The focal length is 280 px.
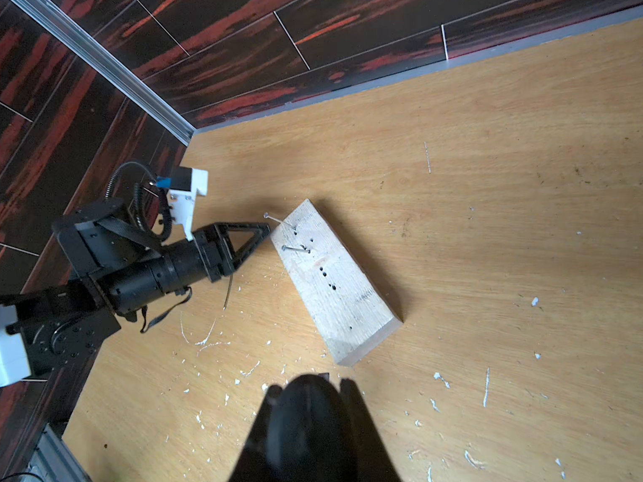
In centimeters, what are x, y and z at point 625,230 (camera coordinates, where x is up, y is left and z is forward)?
(0.8, -26.8, 27.0)

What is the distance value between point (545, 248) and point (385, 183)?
0.623 feet

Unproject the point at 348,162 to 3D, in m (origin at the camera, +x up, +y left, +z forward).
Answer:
(0.116, -0.041, 0.450)

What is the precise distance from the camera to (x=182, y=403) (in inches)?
16.88

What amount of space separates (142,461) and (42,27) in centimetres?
79.2

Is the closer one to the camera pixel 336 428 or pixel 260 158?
pixel 336 428

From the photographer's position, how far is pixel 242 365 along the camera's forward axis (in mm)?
404

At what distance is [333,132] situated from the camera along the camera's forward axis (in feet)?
1.609

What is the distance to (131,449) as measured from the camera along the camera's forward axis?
1.457 feet

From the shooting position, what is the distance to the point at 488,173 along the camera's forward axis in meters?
0.344

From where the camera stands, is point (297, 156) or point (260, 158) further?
point (260, 158)

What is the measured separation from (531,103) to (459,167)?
102 mm

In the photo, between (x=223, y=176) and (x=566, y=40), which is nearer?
(x=566, y=40)

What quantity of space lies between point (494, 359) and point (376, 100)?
1.250ft

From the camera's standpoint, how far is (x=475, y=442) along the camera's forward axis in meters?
0.262

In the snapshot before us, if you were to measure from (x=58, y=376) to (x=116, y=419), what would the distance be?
24.2 centimetres

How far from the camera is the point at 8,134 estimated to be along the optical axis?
499mm

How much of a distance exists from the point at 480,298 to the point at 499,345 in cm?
4.3

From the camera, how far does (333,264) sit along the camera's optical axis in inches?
13.73

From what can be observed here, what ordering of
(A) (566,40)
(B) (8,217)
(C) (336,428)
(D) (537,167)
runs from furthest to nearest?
1. (B) (8,217)
2. (A) (566,40)
3. (D) (537,167)
4. (C) (336,428)

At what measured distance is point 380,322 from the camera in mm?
298

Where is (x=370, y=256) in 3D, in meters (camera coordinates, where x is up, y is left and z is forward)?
(-0.018, -0.063, 0.373)

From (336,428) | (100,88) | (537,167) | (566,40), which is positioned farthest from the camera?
(100,88)
